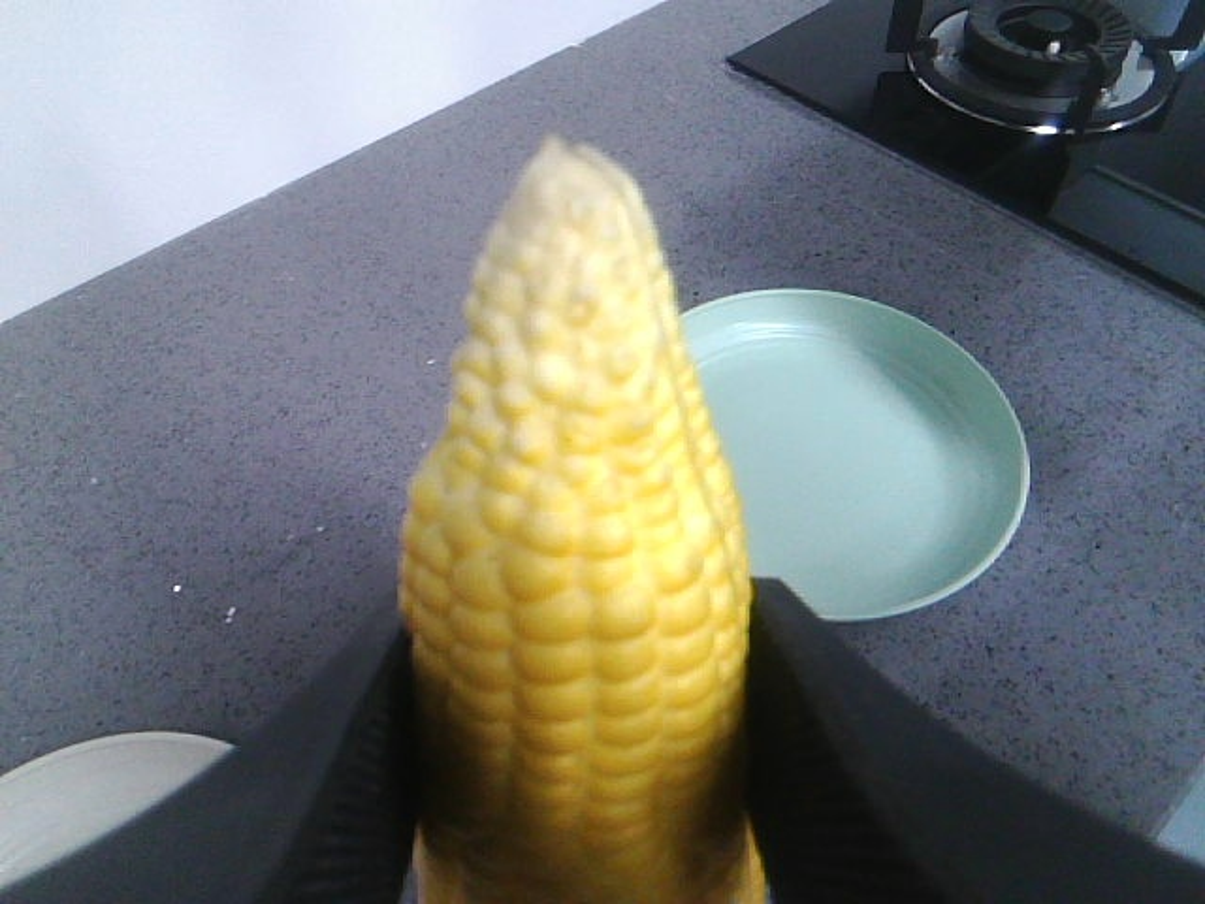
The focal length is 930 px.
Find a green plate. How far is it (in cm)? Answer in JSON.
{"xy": [872, 441], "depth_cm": 46.0}
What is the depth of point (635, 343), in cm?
8.2
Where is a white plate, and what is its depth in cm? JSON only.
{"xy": [78, 791], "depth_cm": 35.7}
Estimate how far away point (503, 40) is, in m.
0.690
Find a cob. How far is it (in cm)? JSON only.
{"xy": [575, 582], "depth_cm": 8.5}
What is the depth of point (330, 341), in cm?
52.8
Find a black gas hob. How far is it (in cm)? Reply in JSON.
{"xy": [1115, 183], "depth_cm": 58.9}
